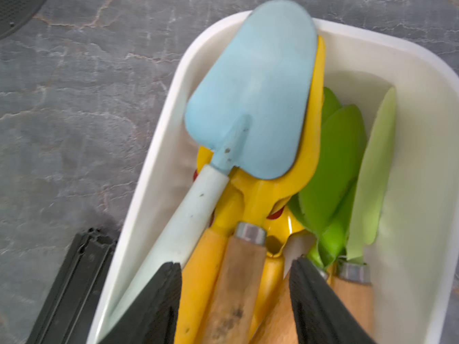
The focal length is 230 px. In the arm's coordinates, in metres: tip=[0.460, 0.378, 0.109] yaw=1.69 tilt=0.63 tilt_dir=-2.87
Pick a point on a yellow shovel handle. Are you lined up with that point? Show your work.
Yellow shovel handle: at (201, 288)
Going straight down, the gripper lands at: (241, 261)
Offset right in the image ≈ -0.022 m
Offset up in the image ≈ -0.015 m
Image right, in the arm's axes = (cos(yaw), sin(yaw)) = (cos(1.69), sin(1.69)) = (-0.119, 0.993)
Image up, in the arm's axes = (-sin(yaw), cos(yaw)) = (-0.993, -0.119)
Move = offset right × image right + offset up × image up = -0.022 × (-0.119, 0.993) + (-0.015) × (-0.993, -0.119) = (0.018, -0.020) m
Goal = tip + move = (0.460, 0.378) + (0.018, -0.020) = (0.478, 0.358) m
Distance to move = √(0.018² + (-0.020)²) = 0.027 m
Lined up (within 0.02 m)? 0.027 ≥ 0.02, so no
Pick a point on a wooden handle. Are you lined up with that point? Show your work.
Wooden handle: at (231, 291)
Going straight down, the gripper lands at: (241, 261)
Offset right in the image ≈ -0.005 m
Offset up in the image ≈ -0.013 m
Image right, in the arm's axes = (cos(yaw), sin(yaw)) = (cos(1.69), sin(1.69)) = (-0.119, 0.993)
Image up, in the arm's axes = (-sin(yaw), cos(yaw)) = (-0.993, -0.119)
Move = offset right × image right + offset up × image up = -0.005 × (-0.119, 0.993) + (-0.013) × (-0.993, -0.119) = (0.014, -0.003) m
Goal = tip + move = (0.460, 0.378) + (0.014, -0.003) = (0.474, 0.375) m
Distance to move = √(0.014² + (-0.003)²) = 0.014 m
Lined up (within 0.02 m)? 0.014 < 0.02, so yes
